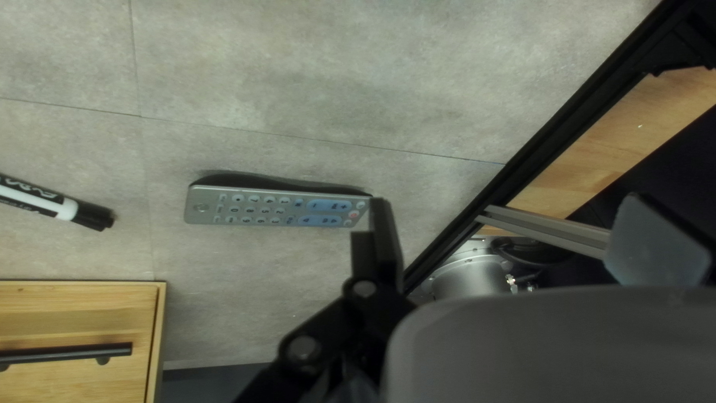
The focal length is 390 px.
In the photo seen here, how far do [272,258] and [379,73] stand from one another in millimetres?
255

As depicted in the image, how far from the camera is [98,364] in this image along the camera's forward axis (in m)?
0.378

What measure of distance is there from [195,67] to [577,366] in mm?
242

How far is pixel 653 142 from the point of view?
1.256 feet

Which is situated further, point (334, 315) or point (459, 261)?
point (459, 261)

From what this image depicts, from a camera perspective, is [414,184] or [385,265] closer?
[385,265]

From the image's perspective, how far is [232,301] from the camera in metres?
0.528

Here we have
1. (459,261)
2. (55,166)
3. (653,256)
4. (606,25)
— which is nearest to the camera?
(653,256)

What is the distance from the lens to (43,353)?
34.4 cm

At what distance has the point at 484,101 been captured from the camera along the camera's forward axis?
299 millimetres

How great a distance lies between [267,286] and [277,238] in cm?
11.6

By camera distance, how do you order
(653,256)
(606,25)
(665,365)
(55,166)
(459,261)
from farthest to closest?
(459,261)
(55,166)
(606,25)
(653,256)
(665,365)

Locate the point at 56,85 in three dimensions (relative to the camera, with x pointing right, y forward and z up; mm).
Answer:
(-173, 233, 72)

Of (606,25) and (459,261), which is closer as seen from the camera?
(606,25)

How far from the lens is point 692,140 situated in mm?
367

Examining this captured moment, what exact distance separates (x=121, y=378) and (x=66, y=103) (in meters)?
0.264

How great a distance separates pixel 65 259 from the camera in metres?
0.384

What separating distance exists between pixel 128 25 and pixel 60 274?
1.005ft

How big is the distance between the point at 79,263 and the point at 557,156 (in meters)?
0.454

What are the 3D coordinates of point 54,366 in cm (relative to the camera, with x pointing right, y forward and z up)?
(-27.3, 36.5, -14.2)

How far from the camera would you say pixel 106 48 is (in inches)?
8.67

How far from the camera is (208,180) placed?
29.9 cm

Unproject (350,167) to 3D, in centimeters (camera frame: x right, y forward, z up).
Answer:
(-0.4, 33.9, 3.5)
